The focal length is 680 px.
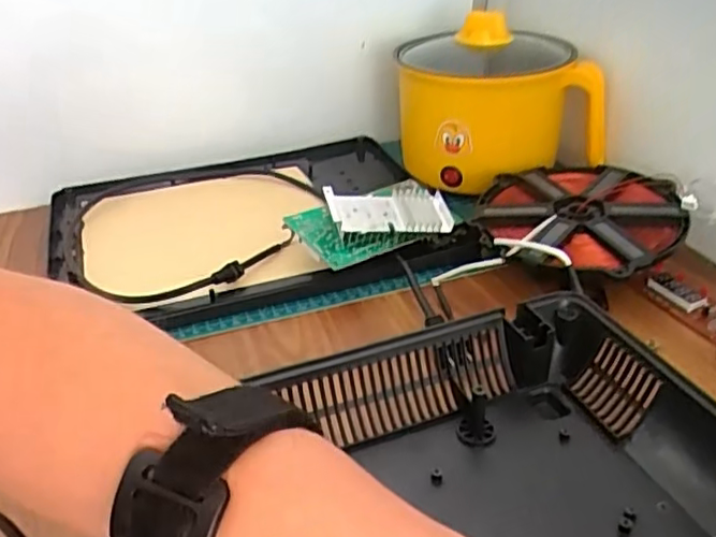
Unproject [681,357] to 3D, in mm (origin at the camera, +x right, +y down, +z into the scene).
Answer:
(219, 60, 462)

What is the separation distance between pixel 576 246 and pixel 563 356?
0.129 metres

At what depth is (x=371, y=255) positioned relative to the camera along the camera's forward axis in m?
0.544

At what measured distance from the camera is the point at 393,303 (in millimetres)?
532

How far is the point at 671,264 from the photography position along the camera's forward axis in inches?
21.41

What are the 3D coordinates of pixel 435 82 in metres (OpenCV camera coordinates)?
(0.070, -0.168, 0.615)

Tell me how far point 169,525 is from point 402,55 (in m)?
0.573

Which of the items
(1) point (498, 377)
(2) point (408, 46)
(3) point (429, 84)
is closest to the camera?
(1) point (498, 377)

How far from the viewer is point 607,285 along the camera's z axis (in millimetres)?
516

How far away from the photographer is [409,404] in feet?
1.318

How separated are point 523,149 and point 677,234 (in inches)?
6.98

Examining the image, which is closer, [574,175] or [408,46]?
[574,175]

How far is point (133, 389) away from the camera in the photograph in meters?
0.226

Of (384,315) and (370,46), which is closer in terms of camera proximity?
(384,315)

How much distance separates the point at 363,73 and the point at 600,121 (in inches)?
11.55

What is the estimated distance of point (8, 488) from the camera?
24.1 centimetres

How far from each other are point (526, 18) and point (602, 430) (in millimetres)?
583

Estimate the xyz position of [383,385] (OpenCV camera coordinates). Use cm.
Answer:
(1.5, 6.7, 39.3)

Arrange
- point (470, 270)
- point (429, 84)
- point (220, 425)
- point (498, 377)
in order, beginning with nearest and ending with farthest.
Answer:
point (220, 425) < point (498, 377) < point (470, 270) < point (429, 84)

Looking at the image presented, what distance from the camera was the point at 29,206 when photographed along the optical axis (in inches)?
27.76

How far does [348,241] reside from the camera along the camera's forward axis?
531mm

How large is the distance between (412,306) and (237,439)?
337 millimetres

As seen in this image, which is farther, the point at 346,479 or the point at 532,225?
the point at 532,225
